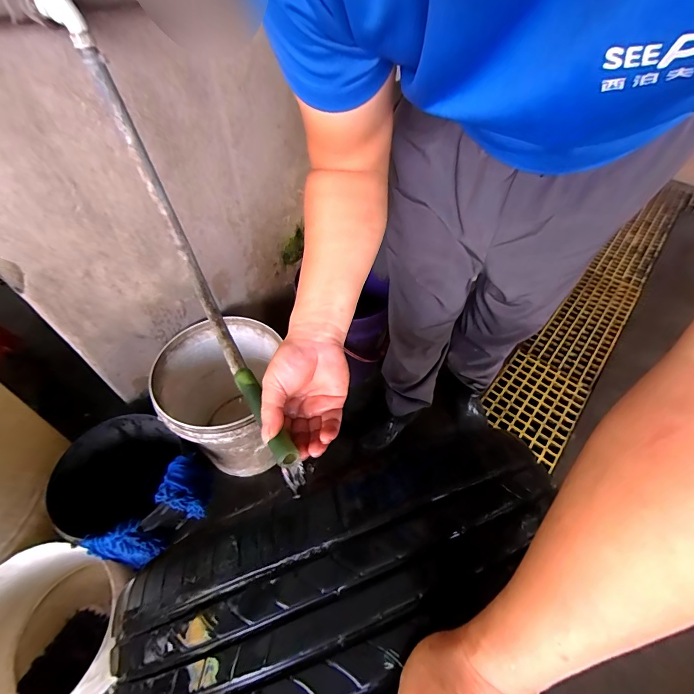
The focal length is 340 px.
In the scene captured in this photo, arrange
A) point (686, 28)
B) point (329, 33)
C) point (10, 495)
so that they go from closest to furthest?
point (686, 28)
point (329, 33)
point (10, 495)

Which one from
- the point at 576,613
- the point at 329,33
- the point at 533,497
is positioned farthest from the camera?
the point at 533,497

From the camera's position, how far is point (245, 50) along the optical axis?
617 mm

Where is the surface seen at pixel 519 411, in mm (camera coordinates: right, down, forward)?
(576, 217, 1138)

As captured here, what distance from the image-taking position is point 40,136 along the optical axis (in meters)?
0.473

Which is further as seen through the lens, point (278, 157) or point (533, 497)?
point (278, 157)

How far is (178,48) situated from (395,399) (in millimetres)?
838

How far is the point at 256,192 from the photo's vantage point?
78.5 centimetres

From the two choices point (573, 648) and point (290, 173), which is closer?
point (573, 648)

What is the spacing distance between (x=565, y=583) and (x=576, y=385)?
123.1 cm

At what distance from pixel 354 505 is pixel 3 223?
0.621 metres

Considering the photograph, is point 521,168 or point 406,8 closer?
point 406,8

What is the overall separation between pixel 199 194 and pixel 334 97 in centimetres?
49.4

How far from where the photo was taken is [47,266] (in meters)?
0.555

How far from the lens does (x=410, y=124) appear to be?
436 millimetres

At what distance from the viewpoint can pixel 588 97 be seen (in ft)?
0.661

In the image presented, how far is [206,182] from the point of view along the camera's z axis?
67.5 centimetres

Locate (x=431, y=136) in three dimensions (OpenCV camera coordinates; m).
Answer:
(0.110, -0.273, 0.441)

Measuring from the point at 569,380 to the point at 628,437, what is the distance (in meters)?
1.219

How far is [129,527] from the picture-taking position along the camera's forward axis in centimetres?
64.0

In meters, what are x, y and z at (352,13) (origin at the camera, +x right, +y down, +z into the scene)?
(0.004, -0.205, 0.209)

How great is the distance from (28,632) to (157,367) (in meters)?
0.621

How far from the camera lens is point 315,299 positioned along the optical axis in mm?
370
